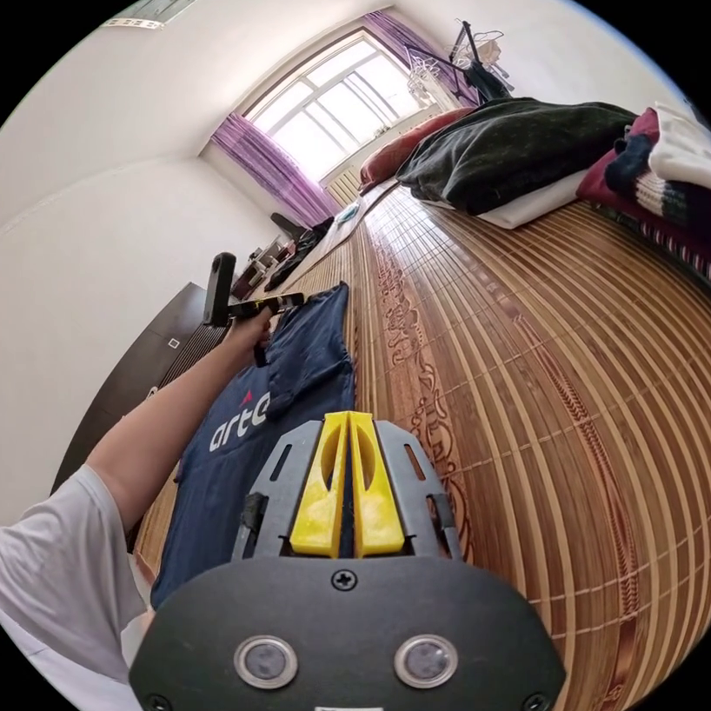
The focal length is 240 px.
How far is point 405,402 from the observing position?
0.662 ft

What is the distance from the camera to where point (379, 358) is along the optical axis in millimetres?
263

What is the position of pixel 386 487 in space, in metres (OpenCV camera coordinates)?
(0.010, 0.041, 0.069)

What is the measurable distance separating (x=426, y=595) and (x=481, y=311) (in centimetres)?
21.9

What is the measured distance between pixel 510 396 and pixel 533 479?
5.7 cm

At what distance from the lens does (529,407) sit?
0.426 ft

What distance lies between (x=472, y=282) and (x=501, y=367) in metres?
0.12

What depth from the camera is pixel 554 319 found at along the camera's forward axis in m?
0.15

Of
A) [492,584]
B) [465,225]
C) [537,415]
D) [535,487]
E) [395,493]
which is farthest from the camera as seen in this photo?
[465,225]

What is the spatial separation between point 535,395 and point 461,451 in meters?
0.06

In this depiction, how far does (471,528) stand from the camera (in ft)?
0.35

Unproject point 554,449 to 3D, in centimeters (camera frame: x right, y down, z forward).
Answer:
(11.3, 4.9, 10.5)

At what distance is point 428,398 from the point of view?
0.19m

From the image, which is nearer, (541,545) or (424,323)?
(541,545)

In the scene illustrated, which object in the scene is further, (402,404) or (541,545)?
(402,404)

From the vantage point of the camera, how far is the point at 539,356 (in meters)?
0.14

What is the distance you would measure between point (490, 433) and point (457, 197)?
0.29m

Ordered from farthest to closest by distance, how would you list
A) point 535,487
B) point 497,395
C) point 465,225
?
1. point 465,225
2. point 497,395
3. point 535,487

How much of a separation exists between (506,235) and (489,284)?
0.10 metres

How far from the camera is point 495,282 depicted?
0.707ft

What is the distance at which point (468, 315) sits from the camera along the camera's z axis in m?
0.21

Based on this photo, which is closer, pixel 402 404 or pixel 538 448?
pixel 538 448

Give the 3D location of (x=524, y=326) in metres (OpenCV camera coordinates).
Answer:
(0.131, -0.026, 0.166)
